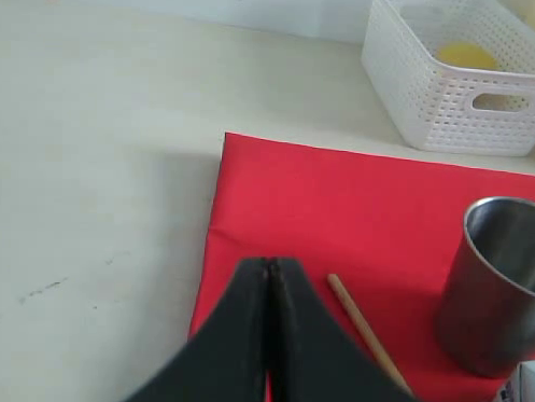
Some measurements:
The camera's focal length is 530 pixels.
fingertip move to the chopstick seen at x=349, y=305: right: 4.8cm; down: 12.8cm; forward: 17.1cm
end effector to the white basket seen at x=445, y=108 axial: 34.4cm
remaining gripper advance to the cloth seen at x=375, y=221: 24.6cm
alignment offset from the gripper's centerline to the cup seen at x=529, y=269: right: 15.5cm; down: 10.4cm
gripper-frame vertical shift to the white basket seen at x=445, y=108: down: 5.2cm
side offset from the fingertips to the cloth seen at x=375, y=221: right: 7.7cm
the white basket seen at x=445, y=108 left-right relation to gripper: right
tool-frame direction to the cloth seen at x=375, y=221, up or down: down
